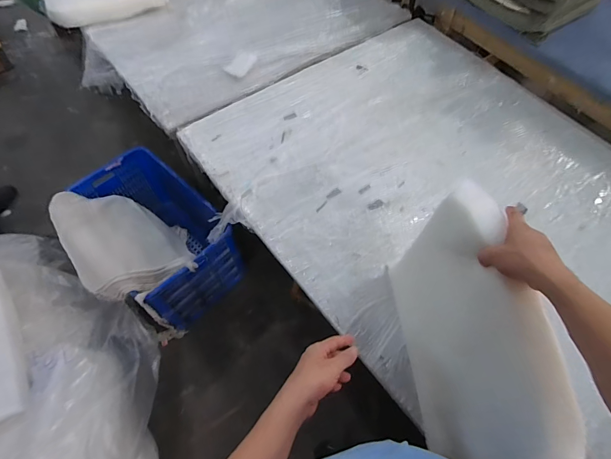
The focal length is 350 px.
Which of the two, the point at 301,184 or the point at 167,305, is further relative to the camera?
the point at 167,305

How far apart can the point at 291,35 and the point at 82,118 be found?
57.27 inches

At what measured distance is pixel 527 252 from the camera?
47.2 centimetres

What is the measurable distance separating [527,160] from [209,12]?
1432 mm

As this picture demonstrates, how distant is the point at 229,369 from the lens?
1.459 m

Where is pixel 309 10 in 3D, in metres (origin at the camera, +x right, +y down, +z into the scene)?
(0.022, -0.948, 1.586)

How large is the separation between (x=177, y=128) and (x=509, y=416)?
1240 mm

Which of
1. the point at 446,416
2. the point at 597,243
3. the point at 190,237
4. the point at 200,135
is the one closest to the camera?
the point at 446,416

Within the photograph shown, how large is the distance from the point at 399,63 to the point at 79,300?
4.957 feet

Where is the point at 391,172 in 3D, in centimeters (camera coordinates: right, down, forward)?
(28.3, -18.5, 115.4)

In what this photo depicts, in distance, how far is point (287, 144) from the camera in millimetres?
1219

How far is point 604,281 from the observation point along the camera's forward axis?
3.142ft

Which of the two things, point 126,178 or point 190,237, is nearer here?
point 126,178

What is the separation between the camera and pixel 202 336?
59.14 inches

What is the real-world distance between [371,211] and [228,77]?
0.774 meters

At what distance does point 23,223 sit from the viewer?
1784 mm

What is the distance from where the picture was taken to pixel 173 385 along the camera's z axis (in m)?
1.401

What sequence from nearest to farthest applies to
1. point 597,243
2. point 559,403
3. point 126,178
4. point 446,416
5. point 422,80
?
1. point 559,403
2. point 446,416
3. point 597,243
4. point 422,80
5. point 126,178

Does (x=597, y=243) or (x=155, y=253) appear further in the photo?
(x=155, y=253)

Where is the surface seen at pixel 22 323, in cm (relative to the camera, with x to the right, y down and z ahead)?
(-92.0, 31.0, 120.3)

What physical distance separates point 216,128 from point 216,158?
0.135 m

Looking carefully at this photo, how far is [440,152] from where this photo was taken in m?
1.203

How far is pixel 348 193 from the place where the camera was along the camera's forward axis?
1.106m
